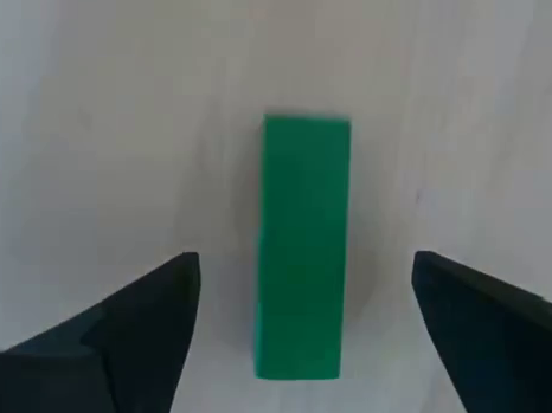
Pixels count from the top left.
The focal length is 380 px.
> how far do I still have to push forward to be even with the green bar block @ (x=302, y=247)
0.5 cm
